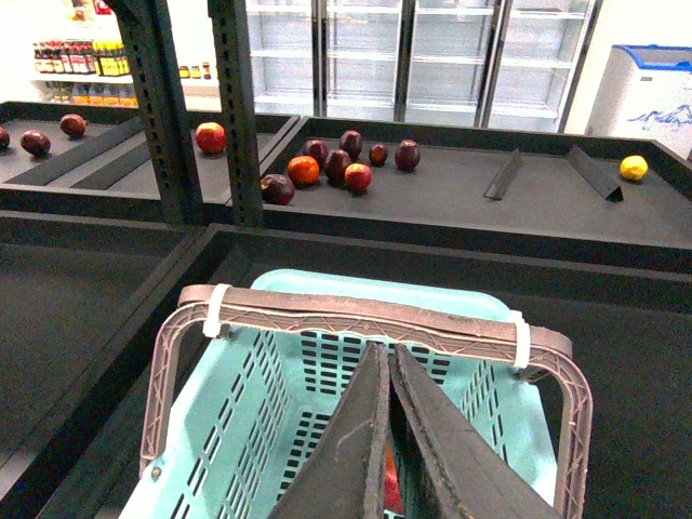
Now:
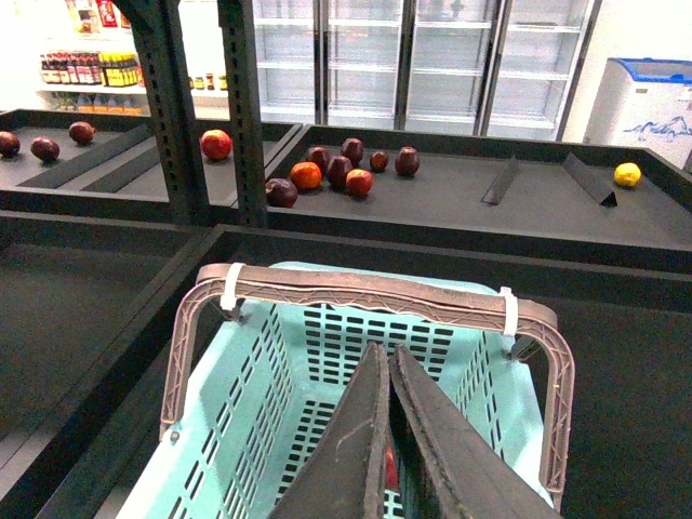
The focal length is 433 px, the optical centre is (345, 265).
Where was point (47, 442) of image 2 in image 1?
[26, 466]
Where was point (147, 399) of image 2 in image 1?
[136, 412]
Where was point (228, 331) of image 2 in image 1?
[216, 350]
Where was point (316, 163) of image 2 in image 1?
[313, 157]
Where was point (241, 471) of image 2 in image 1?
[233, 496]
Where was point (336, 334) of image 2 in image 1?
[333, 345]
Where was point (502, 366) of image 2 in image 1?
[508, 385]
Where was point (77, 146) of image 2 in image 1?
[68, 140]
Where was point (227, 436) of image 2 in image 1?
[216, 462]
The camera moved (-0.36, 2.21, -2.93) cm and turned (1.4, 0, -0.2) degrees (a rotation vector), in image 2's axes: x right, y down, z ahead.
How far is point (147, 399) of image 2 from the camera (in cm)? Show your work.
In image 1: (136, 412)
Lens distortion: small
With the camera's turn undone = (136, 412) rotated by (-1.4, 0, 0.2) degrees = (134, 423)
Disparity in y = 423 − 399 = 24 px
Pixels from centre = 423 − 265 = 158 px
Depth = (focal length × move down − pixels from centre × move ahead) ÷ disparity = (433 × 2.21 − 158 × (-2.93)) ÷ 24 = (956.93 − (-462.94)) ÷ 24 = 1419.87 ÷ 24 = 59.2 cm
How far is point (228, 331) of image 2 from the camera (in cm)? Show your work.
In image 1: (216, 350)
Lens distortion: small
With the camera's turn undone = (216, 350) rotated by (-1.4, 0, 0.2) degrees = (215, 361)
Disparity in y = 361 − 331 = 30 px
Pixels from centre = 361 − 265 = 96 px
Depth = (focal length × move down − pixels from centre × move ahead) ÷ disparity = (433 × 2.21 − 96 × (-2.93)) ÷ 30 = (956.93 − (-281.28)) ÷ 30 = 1238.21 ÷ 30 = 41.3 cm
